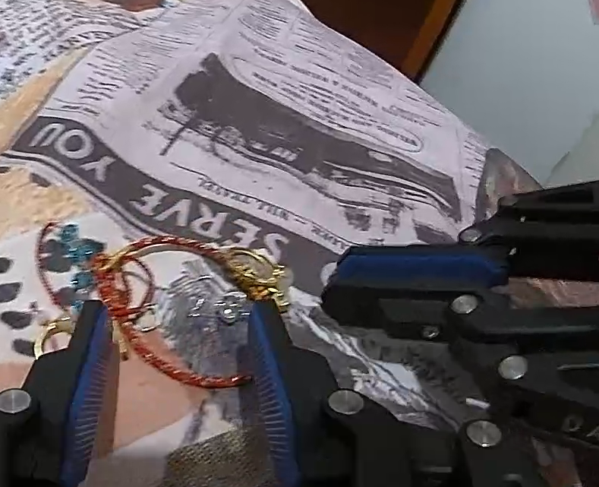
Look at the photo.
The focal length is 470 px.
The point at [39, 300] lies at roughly 5.4 inches from the camera.
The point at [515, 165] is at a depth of 12.7 inches.
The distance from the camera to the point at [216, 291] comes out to 6.4 inches.
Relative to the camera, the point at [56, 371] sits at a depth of 3.3 inches.
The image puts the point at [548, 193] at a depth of 6.5 inches.
